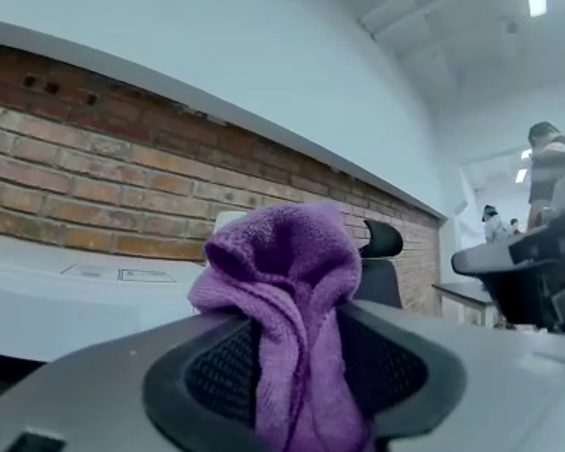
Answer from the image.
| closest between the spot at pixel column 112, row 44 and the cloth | The cloth. |
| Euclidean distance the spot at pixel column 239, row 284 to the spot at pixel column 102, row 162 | 60cm. |
